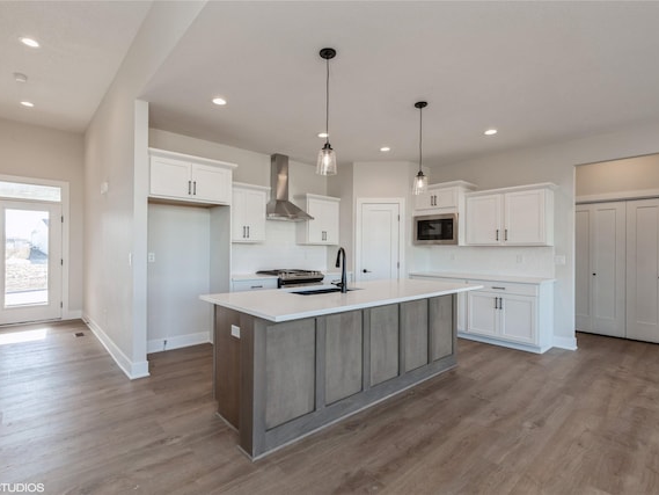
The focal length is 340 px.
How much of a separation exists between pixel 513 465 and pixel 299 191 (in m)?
4.52

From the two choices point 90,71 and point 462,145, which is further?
point 462,145

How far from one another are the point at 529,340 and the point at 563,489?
2661 millimetres

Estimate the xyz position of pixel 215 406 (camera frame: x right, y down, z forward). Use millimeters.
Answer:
(-909, 1266, 2688)

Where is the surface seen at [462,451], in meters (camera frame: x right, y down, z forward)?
(0.84, 1.29, 2.16)

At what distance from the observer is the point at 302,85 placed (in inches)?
118

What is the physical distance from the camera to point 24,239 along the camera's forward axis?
5.19 metres

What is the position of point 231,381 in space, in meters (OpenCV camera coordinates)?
(-0.70, 0.95, 2.38)

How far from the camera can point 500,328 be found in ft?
14.6

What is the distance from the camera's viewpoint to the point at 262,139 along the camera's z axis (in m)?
4.48

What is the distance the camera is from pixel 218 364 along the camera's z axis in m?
2.56

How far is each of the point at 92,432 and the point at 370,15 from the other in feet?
10.8

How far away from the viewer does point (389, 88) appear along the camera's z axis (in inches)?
120

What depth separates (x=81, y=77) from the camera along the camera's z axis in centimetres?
379

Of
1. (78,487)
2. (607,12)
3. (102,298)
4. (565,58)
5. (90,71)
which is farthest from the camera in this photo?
(102,298)

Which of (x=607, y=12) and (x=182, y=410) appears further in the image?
(x=182, y=410)

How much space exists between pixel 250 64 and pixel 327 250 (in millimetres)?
3723

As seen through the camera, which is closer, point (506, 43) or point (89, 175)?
point (506, 43)

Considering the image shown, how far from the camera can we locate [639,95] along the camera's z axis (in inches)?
126

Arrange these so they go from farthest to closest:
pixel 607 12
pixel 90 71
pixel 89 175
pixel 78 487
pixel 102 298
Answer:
pixel 89 175
pixel 102 298
pixel 90 71
pixel 607 12
pixel 78 487

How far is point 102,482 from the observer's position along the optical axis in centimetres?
179

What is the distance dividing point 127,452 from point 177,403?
66 cm

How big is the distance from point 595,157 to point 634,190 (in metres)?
1.11
